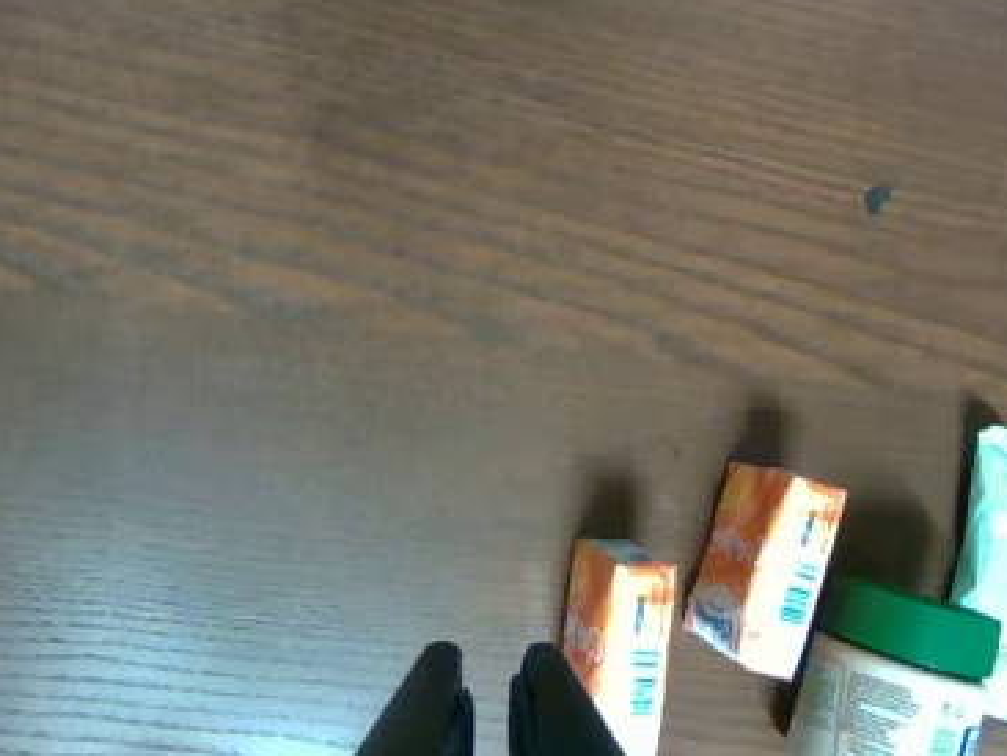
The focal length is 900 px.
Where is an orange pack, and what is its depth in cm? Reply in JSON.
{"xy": [760, 578], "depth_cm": 33.2}
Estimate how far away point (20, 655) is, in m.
0.322
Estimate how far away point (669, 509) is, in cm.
37.8
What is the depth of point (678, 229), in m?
0.376
